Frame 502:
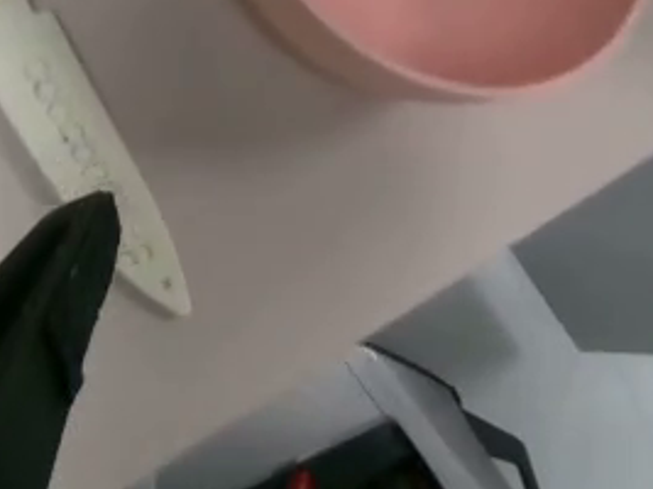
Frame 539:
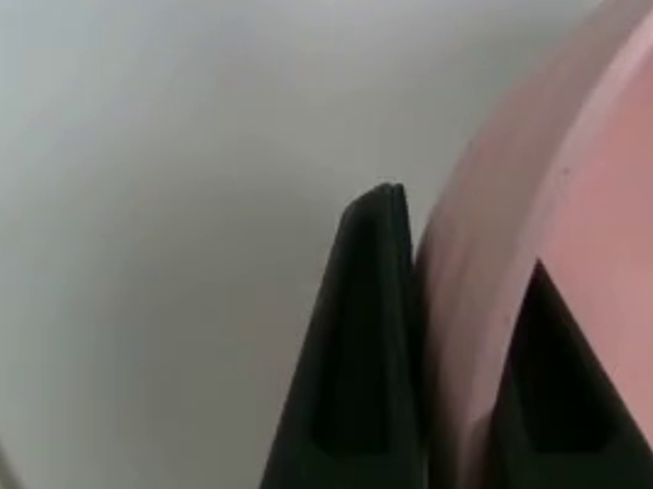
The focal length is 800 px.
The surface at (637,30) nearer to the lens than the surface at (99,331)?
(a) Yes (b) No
(a) Yes
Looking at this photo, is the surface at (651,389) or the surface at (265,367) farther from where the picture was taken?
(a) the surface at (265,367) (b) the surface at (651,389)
(a) the surface at (265,367)
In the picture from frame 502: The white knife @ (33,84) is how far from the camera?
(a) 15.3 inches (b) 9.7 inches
(b) 9.7 inches
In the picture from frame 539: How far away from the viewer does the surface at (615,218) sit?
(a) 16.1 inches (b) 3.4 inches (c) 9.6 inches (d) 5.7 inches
(d) 5.7 inches
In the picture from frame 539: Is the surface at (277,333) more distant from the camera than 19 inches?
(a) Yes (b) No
(b) No
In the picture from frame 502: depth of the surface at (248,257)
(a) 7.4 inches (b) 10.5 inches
(b) 10.5 inches
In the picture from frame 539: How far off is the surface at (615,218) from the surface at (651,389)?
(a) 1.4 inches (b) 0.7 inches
(a) 1.4 inches
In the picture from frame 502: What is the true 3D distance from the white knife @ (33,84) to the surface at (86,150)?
1.0 inches
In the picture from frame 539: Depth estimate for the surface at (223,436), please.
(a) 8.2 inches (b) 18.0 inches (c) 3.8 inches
(a) 8.2 inches
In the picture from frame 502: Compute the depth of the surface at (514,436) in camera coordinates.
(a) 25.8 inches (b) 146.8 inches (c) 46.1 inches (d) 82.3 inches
(c) 46.1 inches
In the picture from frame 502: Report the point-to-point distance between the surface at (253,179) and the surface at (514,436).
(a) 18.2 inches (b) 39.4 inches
(b) 39.4 inches
